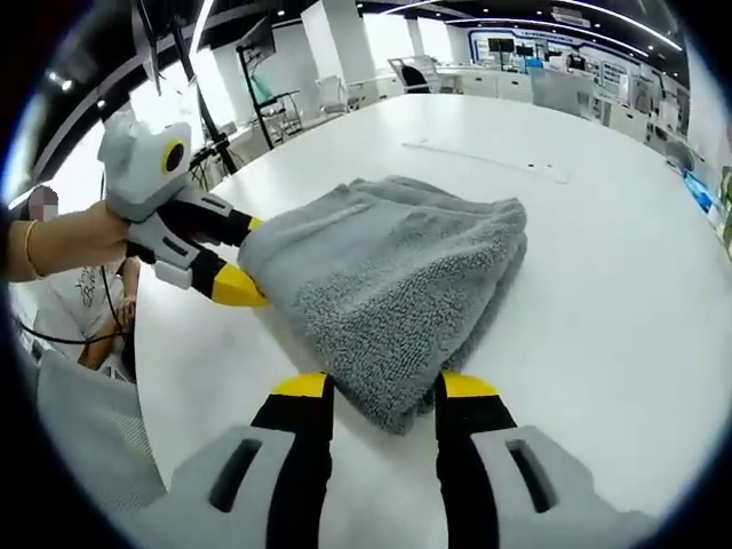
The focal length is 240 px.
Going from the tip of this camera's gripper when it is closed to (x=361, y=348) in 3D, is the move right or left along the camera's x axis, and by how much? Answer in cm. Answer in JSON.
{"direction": "left", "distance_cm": 1.8}

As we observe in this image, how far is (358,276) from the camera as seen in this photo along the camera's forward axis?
0.446ft

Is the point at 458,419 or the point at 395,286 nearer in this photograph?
the point at 458,419

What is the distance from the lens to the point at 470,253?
4.78 inches

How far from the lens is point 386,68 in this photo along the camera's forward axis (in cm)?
364.5

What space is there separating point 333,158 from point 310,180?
0.086m

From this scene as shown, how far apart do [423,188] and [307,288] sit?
0.460 feet

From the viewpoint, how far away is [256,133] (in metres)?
1.736

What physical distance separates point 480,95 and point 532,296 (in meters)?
2.748

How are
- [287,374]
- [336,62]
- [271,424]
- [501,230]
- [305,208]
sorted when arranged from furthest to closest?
[336,62] > [305,208] > [287,374] > [501,230] > [271,424]

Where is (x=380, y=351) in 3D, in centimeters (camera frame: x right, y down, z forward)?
(0.1, 3.7, 10.2)

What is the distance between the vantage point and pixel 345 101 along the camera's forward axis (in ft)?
8.587

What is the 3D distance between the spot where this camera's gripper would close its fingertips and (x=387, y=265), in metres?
0.058

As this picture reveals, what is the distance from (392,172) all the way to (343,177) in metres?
0.077

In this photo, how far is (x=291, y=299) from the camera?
0.437 ft

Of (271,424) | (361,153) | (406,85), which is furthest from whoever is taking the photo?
(406,85)

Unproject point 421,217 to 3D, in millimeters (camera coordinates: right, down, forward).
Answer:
(30, -35, 165)

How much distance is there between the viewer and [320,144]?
523 millimetres

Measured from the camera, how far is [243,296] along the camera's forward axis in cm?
15.4

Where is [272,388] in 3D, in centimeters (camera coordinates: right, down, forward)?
(-7.8, 8.9, 15.1)

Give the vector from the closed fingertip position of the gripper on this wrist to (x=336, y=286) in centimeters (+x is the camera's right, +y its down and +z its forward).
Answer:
(-3.4, -4.5, 0.4)

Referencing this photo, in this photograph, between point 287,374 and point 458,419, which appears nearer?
point 458,419

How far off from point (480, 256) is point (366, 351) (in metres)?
0.076

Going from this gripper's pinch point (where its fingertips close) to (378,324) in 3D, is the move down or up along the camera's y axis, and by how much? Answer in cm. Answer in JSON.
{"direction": "up", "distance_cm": 3.0}

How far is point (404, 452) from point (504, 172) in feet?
1.082

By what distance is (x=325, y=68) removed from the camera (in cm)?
312.1

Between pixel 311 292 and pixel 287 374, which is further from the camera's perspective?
pixel 287 374
